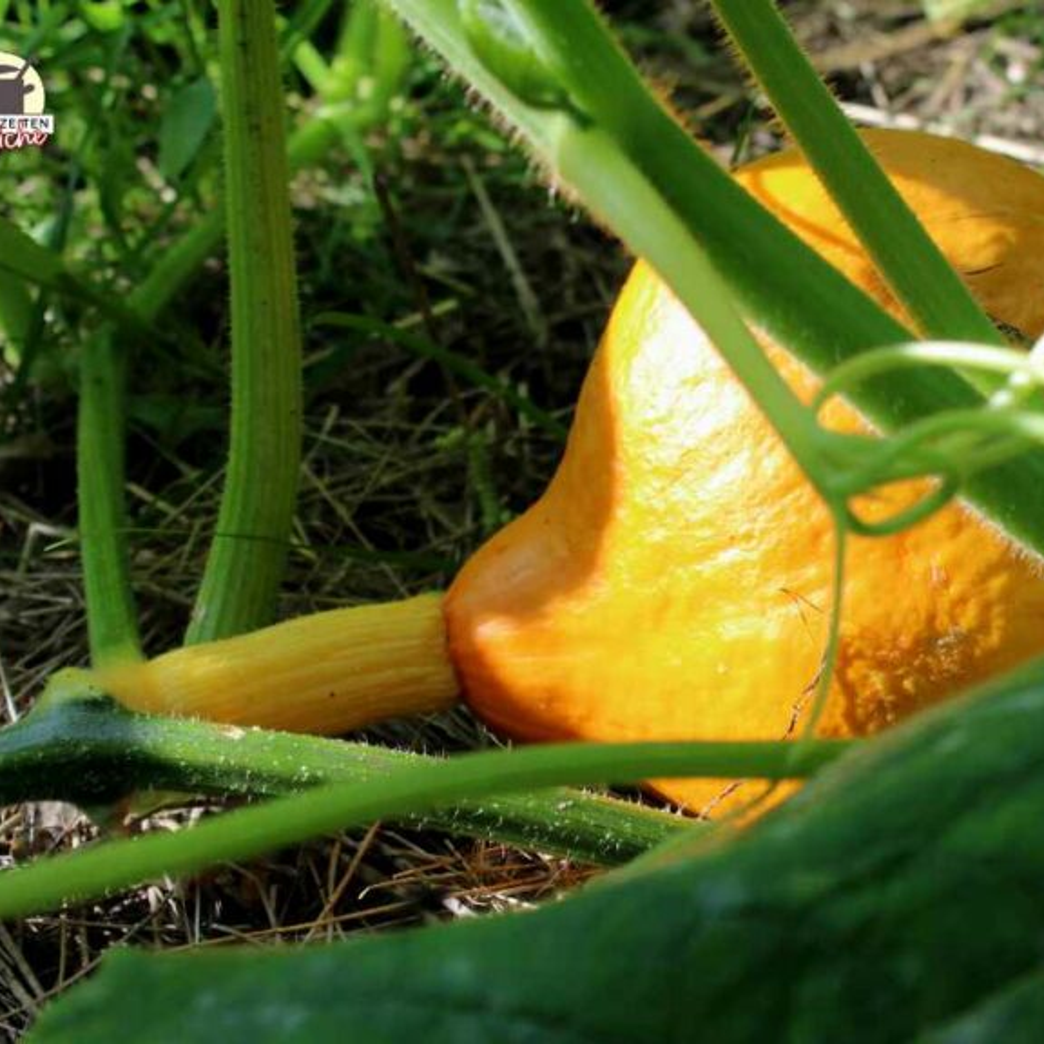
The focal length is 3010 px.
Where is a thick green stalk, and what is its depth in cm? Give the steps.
Position in the image: (106, 502)
Edge pixels: (98, 330), (109, 666)
Span in pixels = √((109 - 98)² + (666 - 330)²) = 336 px
Actual span ≈ 7.9 cm
Depth = focal length · actual span / span in pixels = 3010 · 7.9 / 336 = 70.8 cm
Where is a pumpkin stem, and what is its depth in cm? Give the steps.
Position in the image: (305, 673)
Edge pixels: (109, 691), (446, 655)
Span in pixels = √((446 - 109)² + (691 - 655)²) = 339 px
Actual span ≈ 7.6 cm
Depth = focal length · actual span / span in pixels = 3010 · 7.6 / 339 = 67.5 cm
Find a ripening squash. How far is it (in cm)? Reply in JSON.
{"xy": [718, 531], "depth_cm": 64.5}
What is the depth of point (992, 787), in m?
0.452
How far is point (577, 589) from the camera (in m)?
0.667
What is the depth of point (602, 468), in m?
0.669
